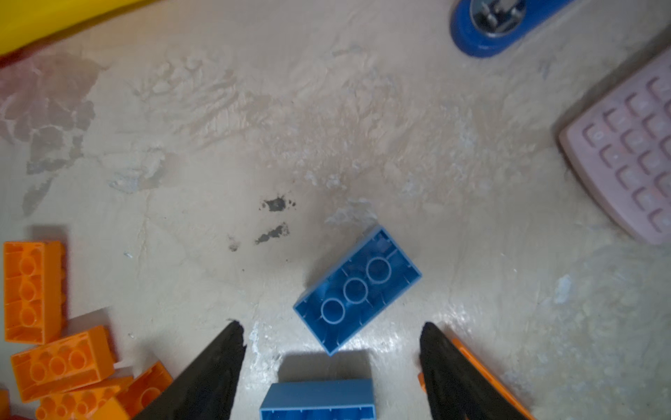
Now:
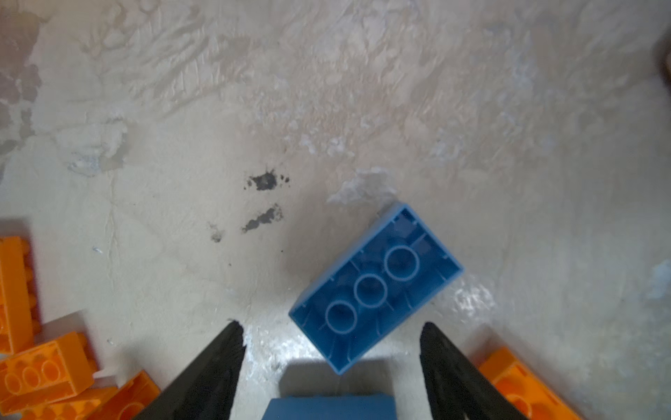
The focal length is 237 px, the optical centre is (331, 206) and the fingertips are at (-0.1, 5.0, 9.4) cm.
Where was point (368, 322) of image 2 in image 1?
[353, 315]
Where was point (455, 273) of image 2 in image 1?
[416, 278]
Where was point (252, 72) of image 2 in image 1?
[271, 122]
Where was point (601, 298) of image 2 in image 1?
[524, 302]
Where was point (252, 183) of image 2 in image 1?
[266, 206]
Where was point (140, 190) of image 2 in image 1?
[171, 206]
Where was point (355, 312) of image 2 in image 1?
[344, 307]
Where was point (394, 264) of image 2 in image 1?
[373, 271]
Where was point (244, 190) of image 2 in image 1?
[259, 211]
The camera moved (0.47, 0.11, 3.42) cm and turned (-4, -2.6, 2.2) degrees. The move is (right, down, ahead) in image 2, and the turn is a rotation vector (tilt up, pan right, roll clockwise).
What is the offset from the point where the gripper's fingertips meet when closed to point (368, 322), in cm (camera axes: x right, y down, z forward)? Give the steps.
Match in image 1: (353, 315)
Lens distortion: small, but non-square pixels can throw off triangulation
Depth by eye ≈ 9.9 cm
Right of the camera ≈ 1.6 cm
Down from the camera ≈ 4.6 cm
From the fingertips = (right, down, depth) − fingertips = (1.6, 4.6, 9.9) − (-0.1, 5.0, 9.4) = (1.7, -0.4, 0.5) cm
Would closing now pinch that exact spot? maybe
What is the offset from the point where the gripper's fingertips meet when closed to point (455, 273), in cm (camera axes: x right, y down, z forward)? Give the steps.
Match in image 1: (416, 278)
Lens distortion: small
Corrected for the turn = (416, 278) rotated by (4, 2.6, -2.2) degrees = (429, 258)
Parallax in x = 429 − 455 = -26 px
Pixels from centre = 429 − 331 = 98 px
Depth = (focal length × move right − pixels from centre × move ahead) / parallax = (237 × 0.47 − 98 × 3.42) / (-26) = (111.39 − 335.16) / (-26) = -223.77 / (-26) = 8.6 cm
Right of the camera = (x − centre x) × depth / focal length = (455 − 331) × 8.6 / 237 = 4.5 cm
Down from the camera = (y − centre y) × depth / focal length = (273 − 206) × 8.6 / 237 = 2.4 cm
From the fingertips = (right, down, depth) − fingertips = (4.5, 2.4, 8.6) − (-0.1, 5.0, 9.4) = (4.6, -2.6, -0.8) cm
Would closing now pinch that exact spot? no
